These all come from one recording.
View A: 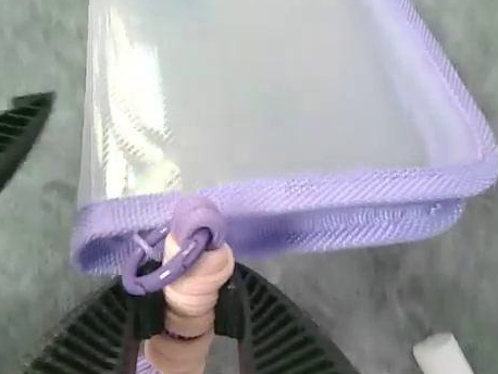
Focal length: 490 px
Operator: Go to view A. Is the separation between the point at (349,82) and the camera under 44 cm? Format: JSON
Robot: {"estimate": true}
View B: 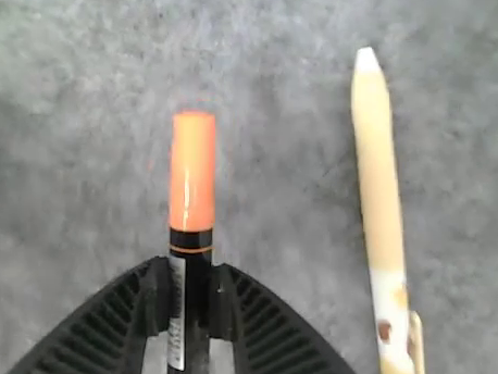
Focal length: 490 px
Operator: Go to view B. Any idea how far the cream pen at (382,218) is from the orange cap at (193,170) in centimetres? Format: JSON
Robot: {"estimate_cm": 6.7}
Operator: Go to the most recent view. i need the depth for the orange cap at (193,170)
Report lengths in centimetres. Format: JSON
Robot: {"estimate_cm": 11.5}
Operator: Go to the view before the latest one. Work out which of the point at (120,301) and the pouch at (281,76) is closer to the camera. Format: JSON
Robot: {"estimate": "point at (120,301)"}
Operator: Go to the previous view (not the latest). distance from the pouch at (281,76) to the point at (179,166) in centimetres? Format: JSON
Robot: {"estimate_cm": 7.3}
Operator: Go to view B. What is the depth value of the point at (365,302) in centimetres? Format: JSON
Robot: {"estimate_cm": 16.6}
